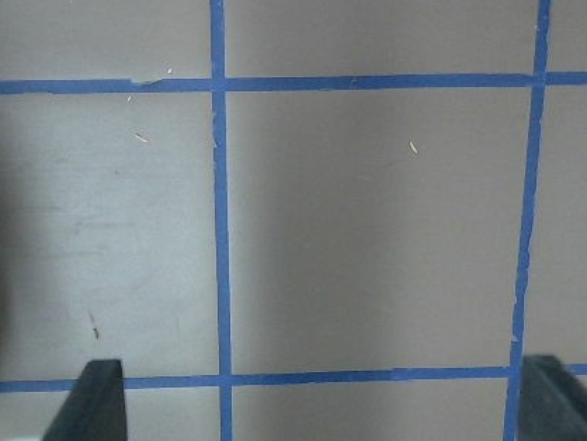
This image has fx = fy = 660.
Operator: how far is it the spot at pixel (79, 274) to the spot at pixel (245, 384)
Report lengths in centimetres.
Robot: 15.8
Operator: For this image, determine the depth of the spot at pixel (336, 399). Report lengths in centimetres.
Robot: 54.1
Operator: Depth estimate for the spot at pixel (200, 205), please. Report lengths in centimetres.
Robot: 49.7
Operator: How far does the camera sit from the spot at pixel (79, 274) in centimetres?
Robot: 50.4
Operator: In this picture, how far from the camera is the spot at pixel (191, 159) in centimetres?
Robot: 48.9
